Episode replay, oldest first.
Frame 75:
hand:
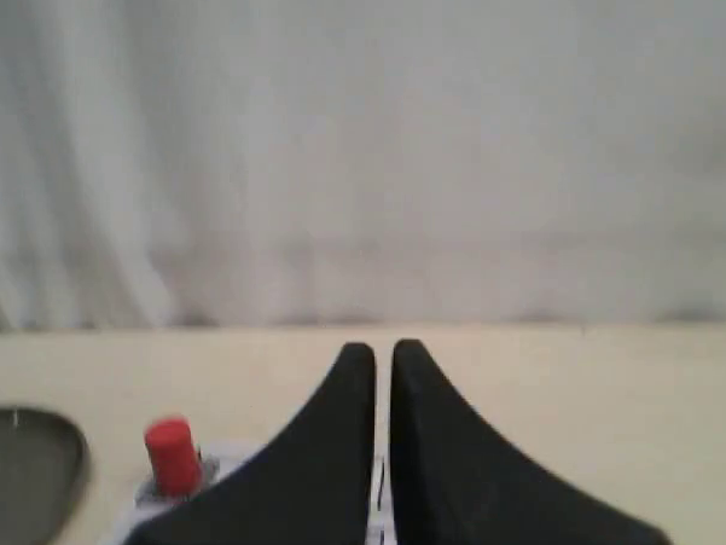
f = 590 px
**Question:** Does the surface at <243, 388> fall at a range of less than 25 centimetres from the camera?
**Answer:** Nope

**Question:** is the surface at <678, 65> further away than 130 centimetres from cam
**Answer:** Nope

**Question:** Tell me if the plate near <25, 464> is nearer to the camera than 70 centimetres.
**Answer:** Yep

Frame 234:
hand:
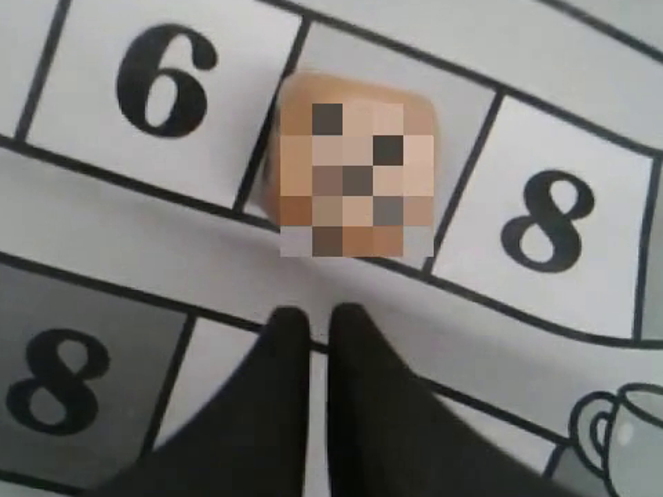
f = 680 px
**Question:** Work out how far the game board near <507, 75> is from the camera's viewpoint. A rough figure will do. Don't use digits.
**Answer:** Fifteen centimetres

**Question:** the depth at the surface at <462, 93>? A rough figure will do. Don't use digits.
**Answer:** Fifteen centimetres

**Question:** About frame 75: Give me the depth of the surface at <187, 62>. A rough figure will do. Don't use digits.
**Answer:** Fifty-eight centimetres

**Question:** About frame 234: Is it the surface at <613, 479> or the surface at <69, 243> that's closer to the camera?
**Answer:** The surface at <69, 243>

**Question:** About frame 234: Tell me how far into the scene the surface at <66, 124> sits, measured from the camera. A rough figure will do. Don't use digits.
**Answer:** Fourteen centimetres

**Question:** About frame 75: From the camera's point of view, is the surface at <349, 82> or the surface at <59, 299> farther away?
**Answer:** The surface at <59, 299>

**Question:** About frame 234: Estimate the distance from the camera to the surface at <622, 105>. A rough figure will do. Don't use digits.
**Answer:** Sixteen centimetres

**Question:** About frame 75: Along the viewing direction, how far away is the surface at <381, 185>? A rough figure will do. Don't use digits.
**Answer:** Sixty-three centimetres

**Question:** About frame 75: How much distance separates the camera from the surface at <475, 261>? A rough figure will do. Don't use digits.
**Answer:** Sixty-six centimetres

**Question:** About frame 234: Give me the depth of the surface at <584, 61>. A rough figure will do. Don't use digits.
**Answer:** Fifteen centimetres

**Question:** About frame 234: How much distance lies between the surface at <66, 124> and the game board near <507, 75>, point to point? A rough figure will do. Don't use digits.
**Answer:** Ten centimetres

